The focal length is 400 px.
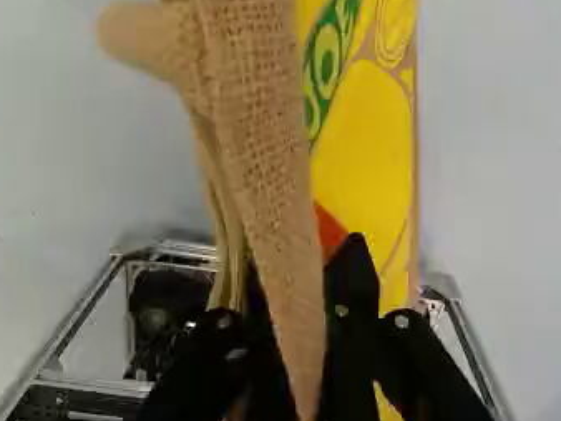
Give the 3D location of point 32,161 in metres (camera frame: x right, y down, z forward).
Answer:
(-0.408, -0.084, 0.683)

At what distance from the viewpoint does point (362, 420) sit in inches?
4.07

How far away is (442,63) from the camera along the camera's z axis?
0.542 metres

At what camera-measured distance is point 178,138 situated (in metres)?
0.639

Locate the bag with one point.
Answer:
[246, 25]

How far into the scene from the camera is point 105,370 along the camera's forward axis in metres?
0.866

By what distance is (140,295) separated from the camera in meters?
0.655

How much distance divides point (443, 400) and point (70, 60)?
65.5 cm

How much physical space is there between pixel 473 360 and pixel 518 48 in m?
0.440

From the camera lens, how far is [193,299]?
25.57 inches

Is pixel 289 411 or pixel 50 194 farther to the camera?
pixel 50 194

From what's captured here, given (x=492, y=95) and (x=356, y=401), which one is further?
(x=492, y=95)

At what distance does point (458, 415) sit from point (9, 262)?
885mm

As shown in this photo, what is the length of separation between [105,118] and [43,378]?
36.9 cm

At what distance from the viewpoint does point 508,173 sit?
0.623m

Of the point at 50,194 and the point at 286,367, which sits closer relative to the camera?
the point at 286,367

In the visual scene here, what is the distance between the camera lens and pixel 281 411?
0.356 ft

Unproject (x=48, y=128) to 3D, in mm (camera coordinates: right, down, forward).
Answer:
(-367, -134, 649)
